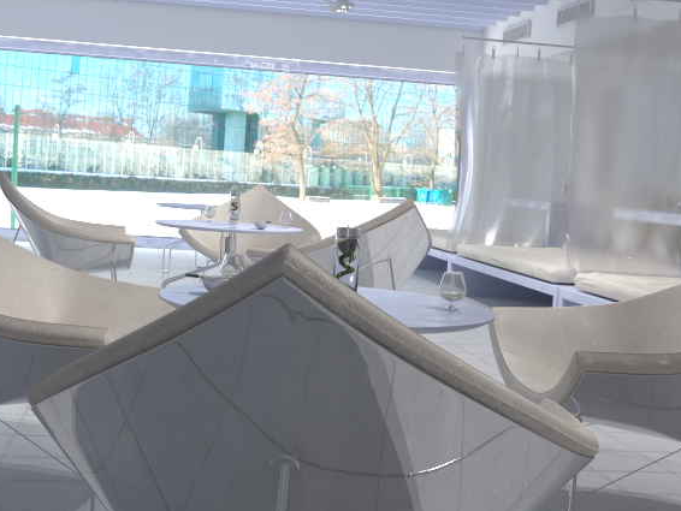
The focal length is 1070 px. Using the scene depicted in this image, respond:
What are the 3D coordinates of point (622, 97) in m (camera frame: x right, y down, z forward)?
(1.60, -0.90, 6.06)

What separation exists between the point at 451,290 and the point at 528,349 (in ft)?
2.36

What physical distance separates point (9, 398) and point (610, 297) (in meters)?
3.59

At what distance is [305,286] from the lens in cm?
125

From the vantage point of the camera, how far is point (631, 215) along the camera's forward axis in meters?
6.09

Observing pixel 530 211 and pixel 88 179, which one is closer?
pixel 530 211

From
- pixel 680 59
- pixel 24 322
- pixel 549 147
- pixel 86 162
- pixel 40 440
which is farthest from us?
pixel 86 162

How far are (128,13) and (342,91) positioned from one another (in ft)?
10.2

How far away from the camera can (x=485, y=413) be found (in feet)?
4.49

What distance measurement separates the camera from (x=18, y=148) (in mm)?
12003

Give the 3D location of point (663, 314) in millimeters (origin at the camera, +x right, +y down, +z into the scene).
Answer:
(968, 175, 3245)

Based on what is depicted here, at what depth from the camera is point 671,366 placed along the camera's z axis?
252 centimetres

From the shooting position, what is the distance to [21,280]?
3.08 m

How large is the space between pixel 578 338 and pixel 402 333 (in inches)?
82.8

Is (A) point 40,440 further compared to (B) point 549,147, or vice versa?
(B) point 549,147

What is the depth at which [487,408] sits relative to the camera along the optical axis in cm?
137

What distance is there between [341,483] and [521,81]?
23.3 ft

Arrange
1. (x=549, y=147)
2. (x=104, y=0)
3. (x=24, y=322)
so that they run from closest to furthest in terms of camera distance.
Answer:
(x=24, y=322), (x=549, y=147), (x=104, y=0)

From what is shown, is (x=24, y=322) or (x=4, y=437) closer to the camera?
(x=24, y=322)

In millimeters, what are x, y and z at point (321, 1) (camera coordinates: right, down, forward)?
(-176, -2399, 9964)

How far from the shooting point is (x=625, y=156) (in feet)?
19.9

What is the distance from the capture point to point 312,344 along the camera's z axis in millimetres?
1284

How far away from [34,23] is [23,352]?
335 inches
